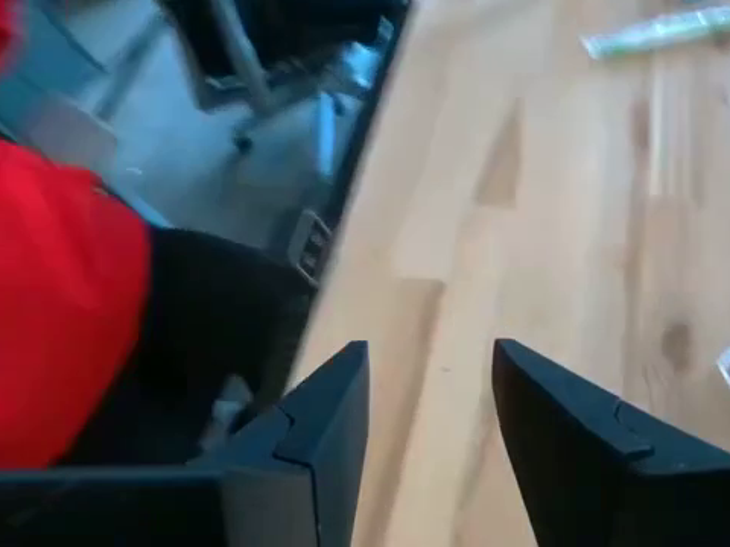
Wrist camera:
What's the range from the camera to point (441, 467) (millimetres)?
306
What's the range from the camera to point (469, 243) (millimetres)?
369
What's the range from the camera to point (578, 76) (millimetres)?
408
